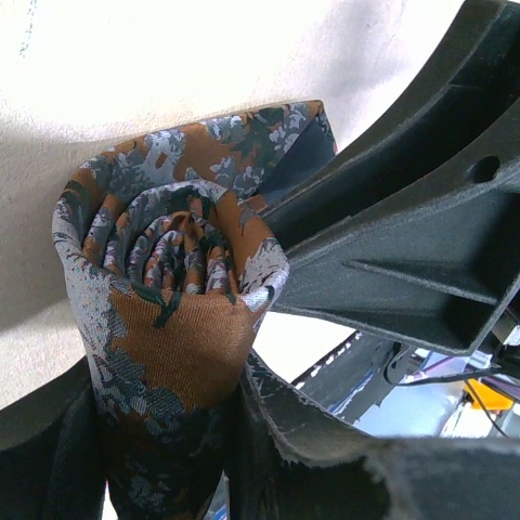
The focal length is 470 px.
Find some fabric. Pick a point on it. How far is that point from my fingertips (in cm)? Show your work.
Where the fingertips would meet: at (177, 343), depth ≈ 14.8 cm
Fabric: at (173, 259), depth ≈ 13.1 cm
Ahead = object depth - fingertip depth = 13.1 - 14.8 = -1.7 cm
Right of the fingertips ≈ 0.0 cm
Down from the fingertips ≈ -2.6 cm
Total distance = √(ahead² + right² + down²) = √((-1.7)² + 0.0² + (-2.6)²) = 3.1 cm
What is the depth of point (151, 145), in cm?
15.8
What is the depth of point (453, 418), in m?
0.853
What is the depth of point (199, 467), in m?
0.110
